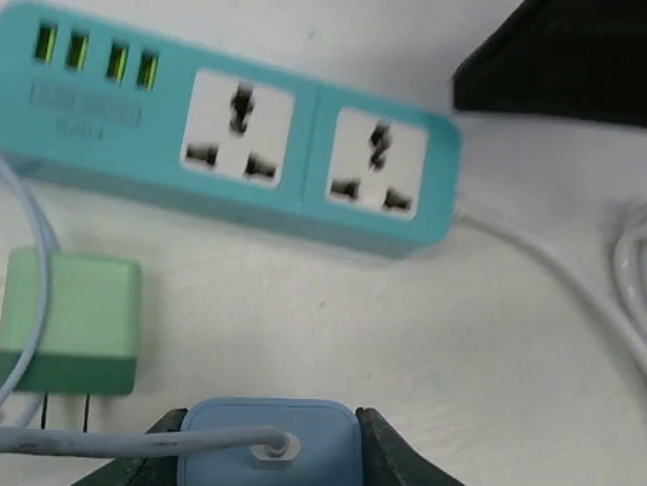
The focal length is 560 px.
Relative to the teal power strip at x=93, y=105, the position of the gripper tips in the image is lower.
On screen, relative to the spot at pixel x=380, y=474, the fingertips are higher.
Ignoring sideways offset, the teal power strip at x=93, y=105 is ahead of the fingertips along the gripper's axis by 8.7 cm.
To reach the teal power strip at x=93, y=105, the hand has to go left.
